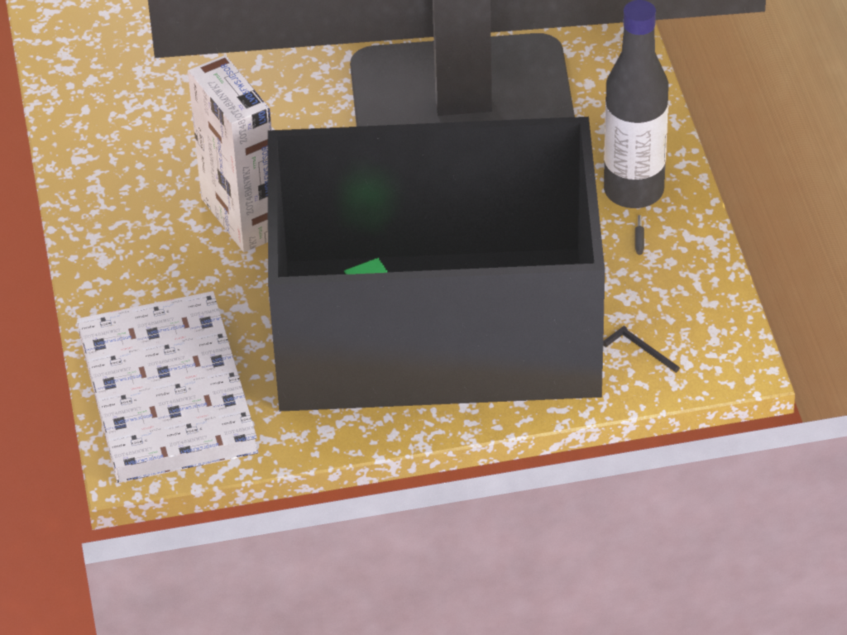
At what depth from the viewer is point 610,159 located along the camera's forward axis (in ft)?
10.111

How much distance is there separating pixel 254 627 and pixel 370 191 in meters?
0.669

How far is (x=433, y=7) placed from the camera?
3117mm

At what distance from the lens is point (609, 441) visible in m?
2.938

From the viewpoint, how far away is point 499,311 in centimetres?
285.2

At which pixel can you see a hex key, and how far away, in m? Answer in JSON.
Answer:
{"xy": [641, 345], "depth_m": 2.979}

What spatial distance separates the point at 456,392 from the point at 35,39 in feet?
2.224

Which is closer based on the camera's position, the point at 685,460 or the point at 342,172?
the point at 685,460

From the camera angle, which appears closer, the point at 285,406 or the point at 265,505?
the point at 285,406

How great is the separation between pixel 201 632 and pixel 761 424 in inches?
57.00

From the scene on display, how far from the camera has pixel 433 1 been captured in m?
3.091

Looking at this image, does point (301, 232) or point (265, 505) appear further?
point (265, 505)

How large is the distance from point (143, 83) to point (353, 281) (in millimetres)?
534

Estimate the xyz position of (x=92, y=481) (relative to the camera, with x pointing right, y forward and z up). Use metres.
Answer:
(-0.302, 2.887, -0.150)

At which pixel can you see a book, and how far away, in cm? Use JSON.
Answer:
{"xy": [166, 387], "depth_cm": 293.5}

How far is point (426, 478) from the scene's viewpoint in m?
3.717

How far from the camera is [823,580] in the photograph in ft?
8.349

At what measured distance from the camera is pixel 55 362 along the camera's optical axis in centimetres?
385.9

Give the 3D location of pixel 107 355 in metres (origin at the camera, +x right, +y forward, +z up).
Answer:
(-0.295, 2.964, -0.036)
